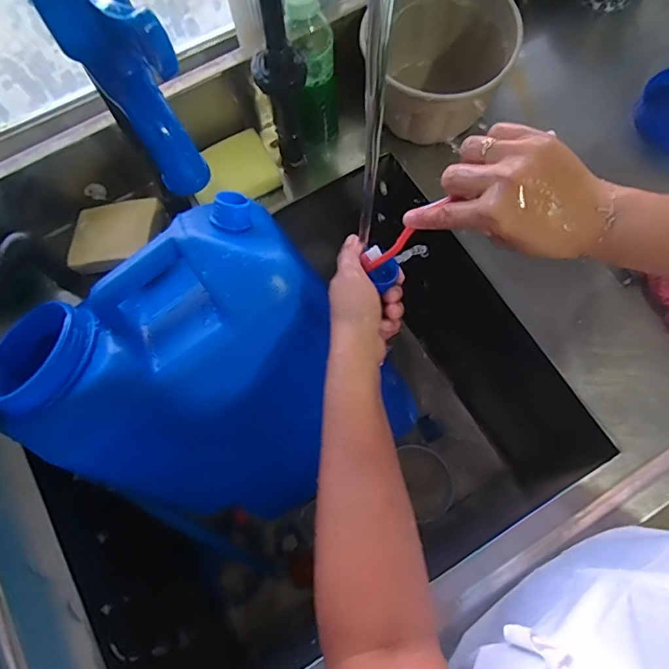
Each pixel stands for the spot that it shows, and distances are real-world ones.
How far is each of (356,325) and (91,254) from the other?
1.079ft

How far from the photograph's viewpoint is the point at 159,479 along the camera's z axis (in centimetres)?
55.6

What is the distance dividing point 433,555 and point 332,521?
1.767 feet

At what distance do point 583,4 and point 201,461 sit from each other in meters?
0.78

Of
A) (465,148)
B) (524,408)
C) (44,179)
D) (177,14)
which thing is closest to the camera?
(465,148)

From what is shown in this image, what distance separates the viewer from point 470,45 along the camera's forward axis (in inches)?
23.35

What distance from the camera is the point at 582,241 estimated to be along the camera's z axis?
13.41 inches

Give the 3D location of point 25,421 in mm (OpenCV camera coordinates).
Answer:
(-291, 82, 457)

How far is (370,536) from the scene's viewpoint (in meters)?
0.33

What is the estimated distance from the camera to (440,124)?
1.812 feet

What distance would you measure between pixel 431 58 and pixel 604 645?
0.67 meters

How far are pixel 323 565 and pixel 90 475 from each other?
311 mm

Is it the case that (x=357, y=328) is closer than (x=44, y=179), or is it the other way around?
(x=357, y=328)

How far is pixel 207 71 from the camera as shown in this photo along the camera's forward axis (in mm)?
522

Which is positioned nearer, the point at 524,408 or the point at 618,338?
the point at 618,338

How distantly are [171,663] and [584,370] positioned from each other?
1.880ft

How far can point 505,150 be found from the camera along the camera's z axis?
1.089ft

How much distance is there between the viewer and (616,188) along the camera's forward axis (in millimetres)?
339

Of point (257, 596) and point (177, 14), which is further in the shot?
point (257, 596)

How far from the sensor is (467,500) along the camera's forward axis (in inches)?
32.19

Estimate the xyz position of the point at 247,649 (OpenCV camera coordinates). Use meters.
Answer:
(-0.135, 0.488, 0.750)

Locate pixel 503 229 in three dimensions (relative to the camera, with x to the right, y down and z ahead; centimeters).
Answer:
(11.7, -7.3, 33.6)

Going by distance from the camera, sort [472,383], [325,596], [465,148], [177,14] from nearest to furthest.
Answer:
[325,596] < [465,148] < [177,14] < [472,383]
